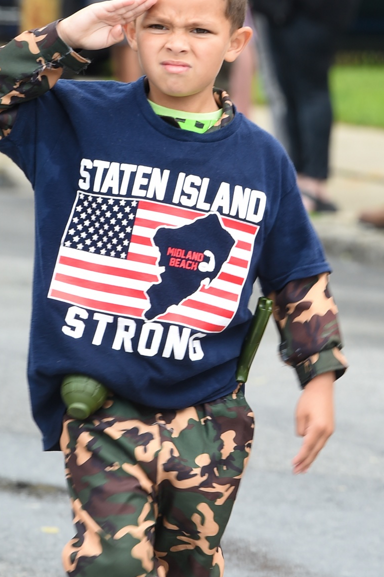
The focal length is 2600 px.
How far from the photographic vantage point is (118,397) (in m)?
5.04

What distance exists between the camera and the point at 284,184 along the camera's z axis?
531cm

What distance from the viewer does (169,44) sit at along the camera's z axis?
4940 millimetres

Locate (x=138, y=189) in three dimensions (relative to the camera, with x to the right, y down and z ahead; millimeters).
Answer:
(-104, -192, 5068)

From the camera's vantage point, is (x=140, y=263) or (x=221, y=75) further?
(x=221, y=75)

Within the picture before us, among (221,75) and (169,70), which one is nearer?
(169,70)

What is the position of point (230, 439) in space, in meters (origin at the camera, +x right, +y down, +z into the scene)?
(0.08, 0.30, 5.13)

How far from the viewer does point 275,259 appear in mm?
5388

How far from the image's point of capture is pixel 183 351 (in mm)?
5006

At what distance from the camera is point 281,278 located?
541 cm

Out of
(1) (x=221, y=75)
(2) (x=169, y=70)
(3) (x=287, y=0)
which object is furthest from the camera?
(1) (x=221, y=75)

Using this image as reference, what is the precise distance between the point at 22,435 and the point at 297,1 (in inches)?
229

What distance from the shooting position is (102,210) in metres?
5.11

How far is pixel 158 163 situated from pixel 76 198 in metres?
0.20

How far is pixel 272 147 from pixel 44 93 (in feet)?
1.65

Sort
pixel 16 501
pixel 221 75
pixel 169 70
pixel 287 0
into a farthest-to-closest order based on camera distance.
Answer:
pixel 221 75 → pixel 287 0 → pixel 16 501 → pixel 169 70

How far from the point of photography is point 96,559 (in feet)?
15.6

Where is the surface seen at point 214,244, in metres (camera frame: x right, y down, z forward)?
(0.04, -0.09, 5.12)

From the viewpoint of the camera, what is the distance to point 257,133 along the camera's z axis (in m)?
5.27

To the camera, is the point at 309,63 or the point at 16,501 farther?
the point at 309,63

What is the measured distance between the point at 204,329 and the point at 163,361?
0.13m

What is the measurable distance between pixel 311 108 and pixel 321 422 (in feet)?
29.8

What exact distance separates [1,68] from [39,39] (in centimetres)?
10
